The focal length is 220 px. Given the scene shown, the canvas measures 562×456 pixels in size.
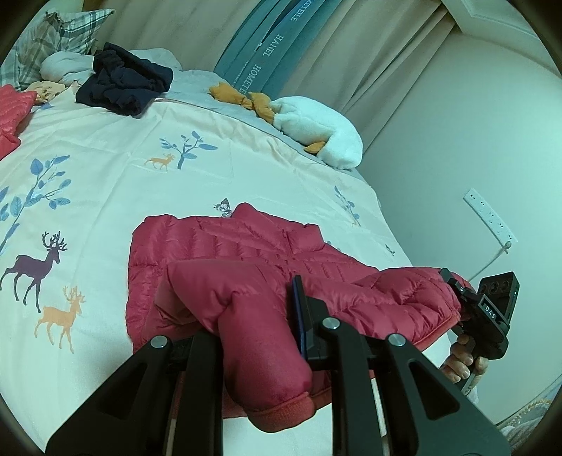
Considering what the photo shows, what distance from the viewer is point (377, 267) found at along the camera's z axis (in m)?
0.57

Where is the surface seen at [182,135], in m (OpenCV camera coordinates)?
(-0.272, -0.261, 0.529)

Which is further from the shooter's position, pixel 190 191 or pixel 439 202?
pixel 439 202

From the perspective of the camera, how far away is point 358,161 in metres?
0.94

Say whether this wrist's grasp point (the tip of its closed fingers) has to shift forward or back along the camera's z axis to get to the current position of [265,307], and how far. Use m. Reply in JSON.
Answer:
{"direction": "back", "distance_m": 0.052}

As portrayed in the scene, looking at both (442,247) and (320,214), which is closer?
(320,214)

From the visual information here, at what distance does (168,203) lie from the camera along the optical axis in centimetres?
33.6

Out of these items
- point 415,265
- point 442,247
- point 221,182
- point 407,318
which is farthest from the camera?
point 415,265

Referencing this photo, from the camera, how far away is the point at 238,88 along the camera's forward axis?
1186 mm

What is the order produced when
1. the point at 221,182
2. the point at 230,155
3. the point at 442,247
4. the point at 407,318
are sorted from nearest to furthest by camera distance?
1. the point at 407,318
2. the point at 221,182
3. the point at 230,155
4. the point at 442,247

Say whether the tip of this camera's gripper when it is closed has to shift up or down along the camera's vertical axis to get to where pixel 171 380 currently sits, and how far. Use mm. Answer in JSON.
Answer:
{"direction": "down", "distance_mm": 20}

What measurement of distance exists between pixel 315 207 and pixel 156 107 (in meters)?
0.59

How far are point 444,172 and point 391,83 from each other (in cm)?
83.9

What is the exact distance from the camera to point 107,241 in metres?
0.22

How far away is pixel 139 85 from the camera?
1.393 ft

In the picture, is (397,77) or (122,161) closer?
(122,161)

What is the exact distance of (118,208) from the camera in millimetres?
265

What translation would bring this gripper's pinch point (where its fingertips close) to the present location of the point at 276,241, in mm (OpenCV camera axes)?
(-3, -13, 228)

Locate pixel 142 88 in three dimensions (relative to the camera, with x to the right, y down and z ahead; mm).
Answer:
(-394, -403, 435)

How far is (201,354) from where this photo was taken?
6.2cm

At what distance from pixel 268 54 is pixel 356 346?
4.862ft

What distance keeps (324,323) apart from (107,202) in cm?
34.5

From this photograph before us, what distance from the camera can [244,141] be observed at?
670 mm

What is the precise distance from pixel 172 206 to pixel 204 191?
0.09 m

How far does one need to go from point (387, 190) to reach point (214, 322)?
5.156 feet

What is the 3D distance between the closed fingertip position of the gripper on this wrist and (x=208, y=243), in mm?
137

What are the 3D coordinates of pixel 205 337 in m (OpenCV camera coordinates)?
(-0.028, 0.042, 0.071)
